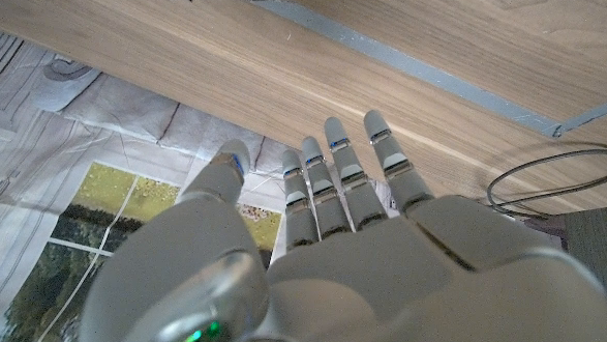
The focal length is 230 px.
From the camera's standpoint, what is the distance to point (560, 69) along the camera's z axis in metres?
0.222

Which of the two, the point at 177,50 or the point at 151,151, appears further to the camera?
the point at 151,151

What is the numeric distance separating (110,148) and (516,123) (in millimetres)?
631

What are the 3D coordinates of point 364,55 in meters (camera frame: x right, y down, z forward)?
(0.071, -0.122, 0.269)

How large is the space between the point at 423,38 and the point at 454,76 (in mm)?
59

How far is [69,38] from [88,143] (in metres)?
0.161

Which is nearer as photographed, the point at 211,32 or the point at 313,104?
the point at 211,32

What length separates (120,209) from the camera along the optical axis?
1.279 feet

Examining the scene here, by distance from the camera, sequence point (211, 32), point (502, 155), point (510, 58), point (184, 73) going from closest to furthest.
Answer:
point (510, 58) → point (211, 32) → point (502, 155) → point (184, 73)

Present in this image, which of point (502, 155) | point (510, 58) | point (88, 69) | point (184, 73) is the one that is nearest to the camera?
point (510, 58)

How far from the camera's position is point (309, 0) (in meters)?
0.235

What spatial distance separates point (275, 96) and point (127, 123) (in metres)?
0.300

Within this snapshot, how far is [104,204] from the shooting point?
1.274 feet

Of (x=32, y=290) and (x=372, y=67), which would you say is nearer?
(x=372, y=67)

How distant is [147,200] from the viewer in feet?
1.323

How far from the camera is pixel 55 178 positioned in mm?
389

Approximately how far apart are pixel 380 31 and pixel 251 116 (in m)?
0.270

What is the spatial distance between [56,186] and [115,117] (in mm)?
141

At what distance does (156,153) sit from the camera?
1.420 feet

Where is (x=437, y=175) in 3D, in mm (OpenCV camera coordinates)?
(254, 9, 433)

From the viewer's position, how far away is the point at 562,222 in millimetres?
496

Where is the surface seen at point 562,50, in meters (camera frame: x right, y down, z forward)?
(0.234, -0.100, 0.209)

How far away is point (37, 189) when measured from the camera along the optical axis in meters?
0.379
